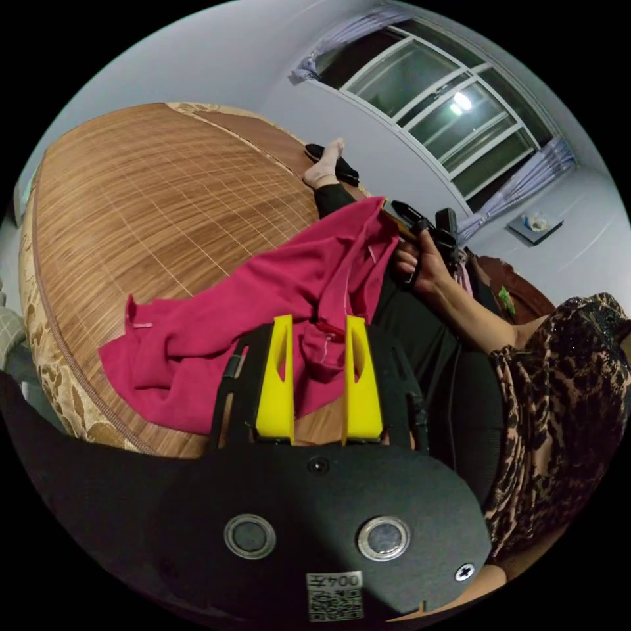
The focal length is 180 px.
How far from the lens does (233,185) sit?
0.551 meters

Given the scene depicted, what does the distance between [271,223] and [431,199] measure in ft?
10.705

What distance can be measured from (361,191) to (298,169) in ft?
3.247

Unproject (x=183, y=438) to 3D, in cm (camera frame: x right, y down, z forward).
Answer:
(-21.6, 18.9, 21.4)

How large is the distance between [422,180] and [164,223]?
3.530 meters

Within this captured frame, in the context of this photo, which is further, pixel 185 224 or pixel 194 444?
pixel 185 224

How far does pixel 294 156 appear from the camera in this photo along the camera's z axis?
1081mm

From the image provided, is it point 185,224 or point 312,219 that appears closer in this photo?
point 185,224

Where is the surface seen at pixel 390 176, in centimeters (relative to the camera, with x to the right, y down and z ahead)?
(120.7, -239.7, 237.4)

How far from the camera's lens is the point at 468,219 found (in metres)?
2.184

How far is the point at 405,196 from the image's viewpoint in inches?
99.13

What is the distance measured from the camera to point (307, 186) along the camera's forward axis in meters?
0.917

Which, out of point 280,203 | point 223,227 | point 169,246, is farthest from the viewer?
point 280,203

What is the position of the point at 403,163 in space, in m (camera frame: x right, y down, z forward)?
(1.404, -2.564, 2.170)

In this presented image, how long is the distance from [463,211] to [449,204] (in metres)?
0.309

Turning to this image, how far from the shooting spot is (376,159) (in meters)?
2.256

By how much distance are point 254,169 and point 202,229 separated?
1.841 ft

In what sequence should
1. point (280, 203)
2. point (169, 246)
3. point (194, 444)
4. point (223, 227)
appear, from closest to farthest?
1. point (194, 444)
2. point (169, 246)
3. point (223, 227)
4. point (280, 203)

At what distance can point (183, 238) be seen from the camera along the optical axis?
14.26 inches

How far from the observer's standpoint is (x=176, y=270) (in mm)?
326

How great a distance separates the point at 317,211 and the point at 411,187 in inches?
110.14

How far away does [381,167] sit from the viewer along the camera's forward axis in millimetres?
2320
